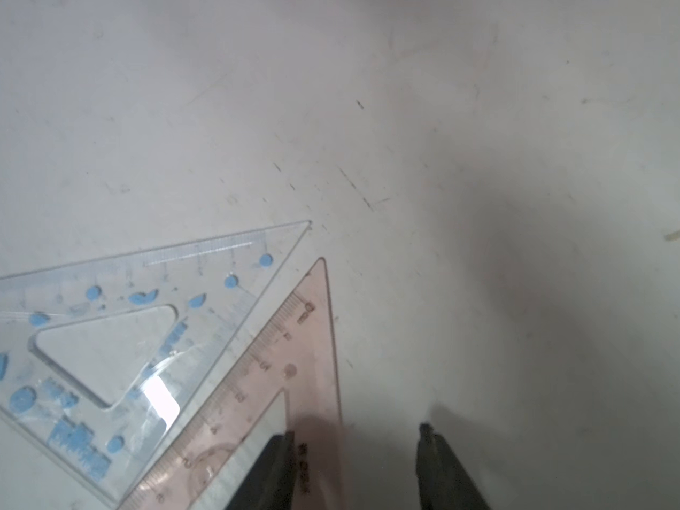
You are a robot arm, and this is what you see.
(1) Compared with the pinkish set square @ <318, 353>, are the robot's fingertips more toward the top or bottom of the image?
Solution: bottom
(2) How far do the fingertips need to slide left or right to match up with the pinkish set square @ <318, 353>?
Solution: 11 millimeters left
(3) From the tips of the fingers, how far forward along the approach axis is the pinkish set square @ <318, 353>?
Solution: approx. 17 millimeters
